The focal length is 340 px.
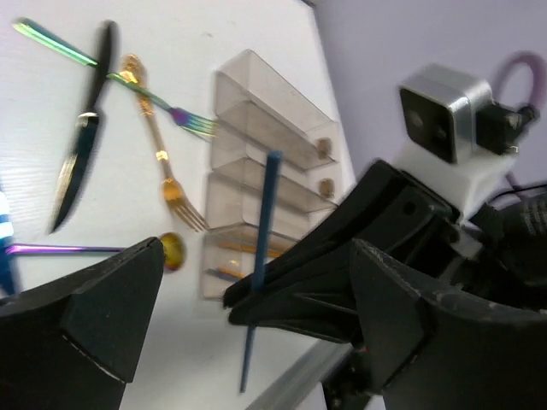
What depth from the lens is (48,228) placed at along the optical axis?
0.868ft

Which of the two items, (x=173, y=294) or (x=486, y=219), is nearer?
(x=486, y=219)

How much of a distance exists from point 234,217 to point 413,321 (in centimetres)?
29.5

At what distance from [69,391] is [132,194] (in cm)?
26.7

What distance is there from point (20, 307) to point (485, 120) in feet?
0.635

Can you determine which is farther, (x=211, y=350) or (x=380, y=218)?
(x=211, y=350)

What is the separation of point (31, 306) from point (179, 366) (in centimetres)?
29.5

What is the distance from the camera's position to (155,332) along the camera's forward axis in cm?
31.9

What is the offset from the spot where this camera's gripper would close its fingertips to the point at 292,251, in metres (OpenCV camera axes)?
(0.020, 0.008, 0.043)

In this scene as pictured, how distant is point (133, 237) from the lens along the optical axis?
1.052ft

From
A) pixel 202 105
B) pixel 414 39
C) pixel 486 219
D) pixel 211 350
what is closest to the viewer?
pixel 486 219

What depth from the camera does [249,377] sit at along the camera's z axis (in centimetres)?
40.4

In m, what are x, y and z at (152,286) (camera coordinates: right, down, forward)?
(-0.047, 0.032, 0.137)

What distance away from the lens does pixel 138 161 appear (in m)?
0.341

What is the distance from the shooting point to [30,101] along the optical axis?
271 millimetres

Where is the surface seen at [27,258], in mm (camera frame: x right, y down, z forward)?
(-180, 38, 250)

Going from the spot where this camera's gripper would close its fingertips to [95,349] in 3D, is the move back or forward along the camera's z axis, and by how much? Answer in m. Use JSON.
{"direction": "back", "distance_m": 0.057}

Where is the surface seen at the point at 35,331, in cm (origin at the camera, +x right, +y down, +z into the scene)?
(-4.8, 2.6, 6.9)

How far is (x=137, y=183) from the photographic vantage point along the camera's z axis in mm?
335

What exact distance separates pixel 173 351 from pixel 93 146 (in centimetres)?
21.1

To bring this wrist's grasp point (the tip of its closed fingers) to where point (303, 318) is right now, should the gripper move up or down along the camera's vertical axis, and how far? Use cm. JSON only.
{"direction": "down", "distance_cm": 4.8}

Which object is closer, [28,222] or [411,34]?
[28,222]

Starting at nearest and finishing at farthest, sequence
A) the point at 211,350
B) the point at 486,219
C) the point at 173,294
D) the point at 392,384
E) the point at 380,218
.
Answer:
the point at 392,384
the point at 380,218
the point at 486,219
the point at 173,294
the point at 211,350

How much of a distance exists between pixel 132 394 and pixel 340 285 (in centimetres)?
22.5

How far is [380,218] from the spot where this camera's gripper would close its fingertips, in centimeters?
7.4

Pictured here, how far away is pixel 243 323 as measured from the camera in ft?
0.593

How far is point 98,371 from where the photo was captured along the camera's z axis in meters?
0.094
